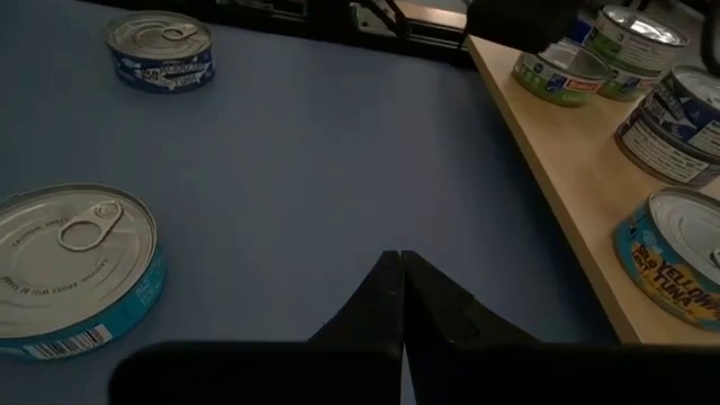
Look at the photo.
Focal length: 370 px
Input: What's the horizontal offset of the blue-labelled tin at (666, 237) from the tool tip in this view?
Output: Best guess: 15.9 centimeters right.
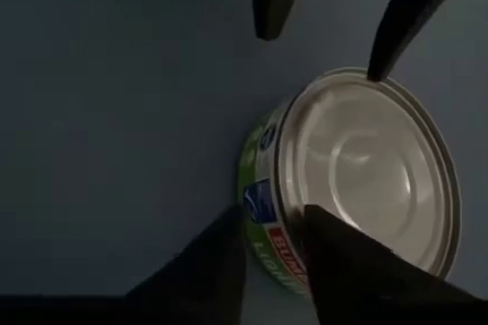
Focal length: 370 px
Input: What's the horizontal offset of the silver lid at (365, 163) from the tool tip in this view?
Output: Best guess: 3.3 centimeters right.
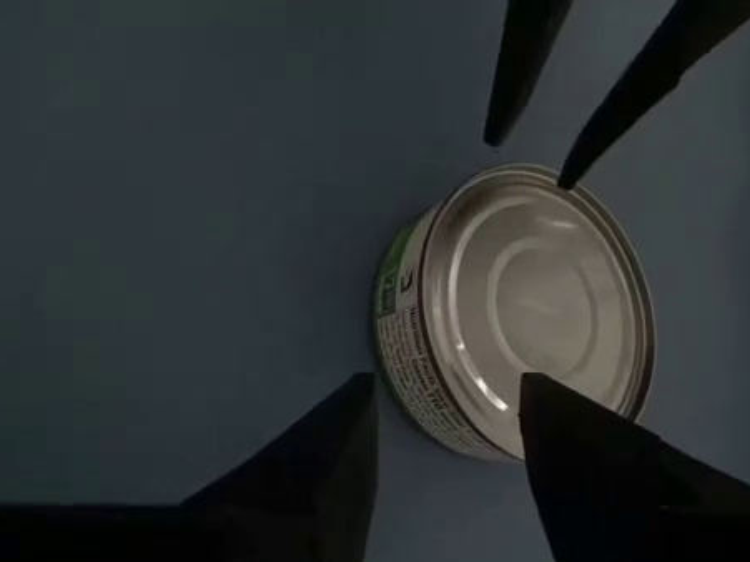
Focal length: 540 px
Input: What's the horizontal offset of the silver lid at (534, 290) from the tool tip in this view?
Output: Best guess: 2.7 centimeters right.
